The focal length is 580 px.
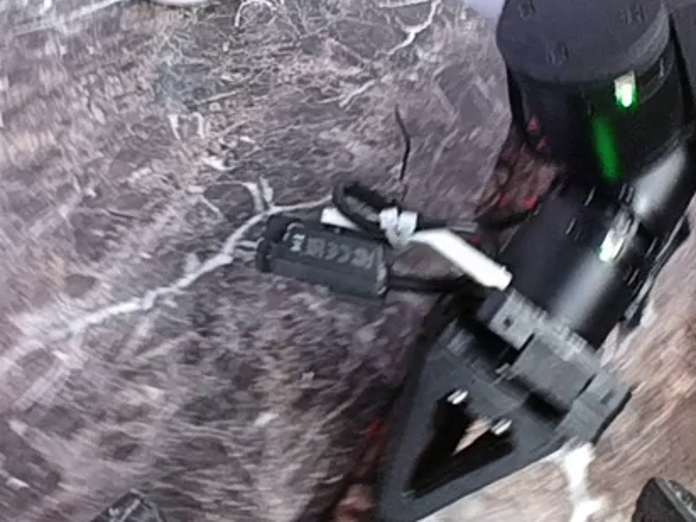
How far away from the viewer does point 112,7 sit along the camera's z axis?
1.339 feet

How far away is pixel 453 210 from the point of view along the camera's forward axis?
371 millimetres

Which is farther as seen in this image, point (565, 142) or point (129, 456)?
point (129, 456)

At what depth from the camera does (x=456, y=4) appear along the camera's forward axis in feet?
1.87

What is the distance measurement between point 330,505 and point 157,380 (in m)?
0.09

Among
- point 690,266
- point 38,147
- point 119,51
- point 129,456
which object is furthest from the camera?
point 690,266

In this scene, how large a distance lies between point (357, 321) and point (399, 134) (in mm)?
162

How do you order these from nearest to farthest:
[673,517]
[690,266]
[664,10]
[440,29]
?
[673,517]
[664,10]
[690,266]
[440,29]

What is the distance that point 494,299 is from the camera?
18.5cm

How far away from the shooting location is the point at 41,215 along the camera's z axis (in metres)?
0.28

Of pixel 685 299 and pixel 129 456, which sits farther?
pixel 685 299

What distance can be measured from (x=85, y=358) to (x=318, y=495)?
0.12 metres

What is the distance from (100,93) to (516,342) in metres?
0.30

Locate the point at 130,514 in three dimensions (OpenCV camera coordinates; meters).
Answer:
(-0.037, 0.043, 0.087)

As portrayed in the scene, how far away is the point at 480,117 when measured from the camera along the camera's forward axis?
1.468ft

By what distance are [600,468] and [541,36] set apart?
0.23 m

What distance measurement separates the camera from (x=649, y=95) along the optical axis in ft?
0.50

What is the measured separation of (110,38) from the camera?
38.3 centimetres

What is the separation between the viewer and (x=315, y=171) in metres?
0.36

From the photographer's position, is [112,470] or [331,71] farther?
[331,71]

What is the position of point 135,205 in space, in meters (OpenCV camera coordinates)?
(-0.117, -0.029, 0.305)

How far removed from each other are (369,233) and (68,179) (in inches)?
7.53

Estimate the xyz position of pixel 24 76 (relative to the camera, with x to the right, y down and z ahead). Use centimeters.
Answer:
(-22.1, -11.9, 33.7)
